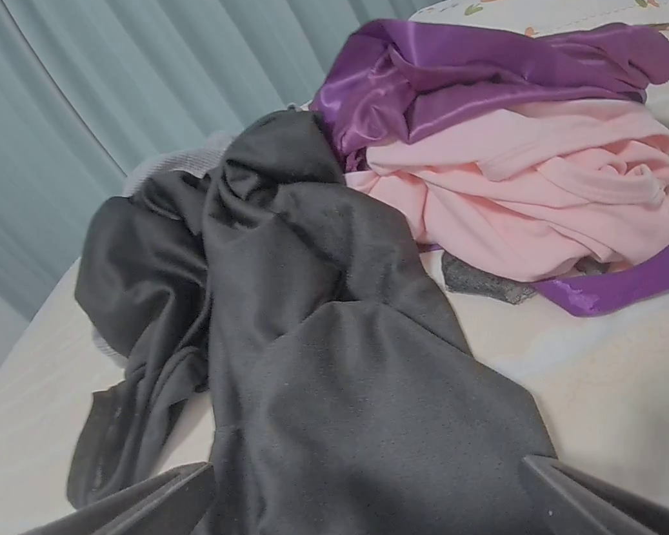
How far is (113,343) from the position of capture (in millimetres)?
230

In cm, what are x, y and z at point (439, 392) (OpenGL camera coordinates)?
(3.8, -4.5, -11.1)

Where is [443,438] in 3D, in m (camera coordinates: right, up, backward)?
(0.036, -0.057, -0.099)

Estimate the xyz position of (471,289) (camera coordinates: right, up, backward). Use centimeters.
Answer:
(6.8, -1.0, -15.7)

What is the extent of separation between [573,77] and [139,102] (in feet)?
5.14

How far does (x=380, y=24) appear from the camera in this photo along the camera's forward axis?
17.0cm

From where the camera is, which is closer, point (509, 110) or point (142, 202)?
point (509, 110)

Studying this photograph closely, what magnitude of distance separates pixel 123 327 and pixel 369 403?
0.20 metres

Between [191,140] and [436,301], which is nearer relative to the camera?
[436,301]

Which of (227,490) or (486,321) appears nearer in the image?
(227,490)

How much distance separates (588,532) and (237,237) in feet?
0.65

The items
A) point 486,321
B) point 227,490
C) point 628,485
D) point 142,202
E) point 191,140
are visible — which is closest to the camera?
point 628,485

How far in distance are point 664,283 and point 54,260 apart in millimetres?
2430

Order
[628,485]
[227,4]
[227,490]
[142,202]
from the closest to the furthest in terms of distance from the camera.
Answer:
[628,485] < [227,490] < [142,202] < [227,4]

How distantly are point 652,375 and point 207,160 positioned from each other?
1.153ft

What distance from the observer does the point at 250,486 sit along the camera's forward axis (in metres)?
0.12

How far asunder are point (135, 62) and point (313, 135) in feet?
4.71

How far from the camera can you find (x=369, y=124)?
193 mm

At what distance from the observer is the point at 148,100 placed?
4.066ft

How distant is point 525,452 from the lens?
0.282 ft

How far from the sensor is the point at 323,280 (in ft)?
0.55

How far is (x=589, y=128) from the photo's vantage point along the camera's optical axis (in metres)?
0.14

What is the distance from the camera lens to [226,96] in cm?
125.7
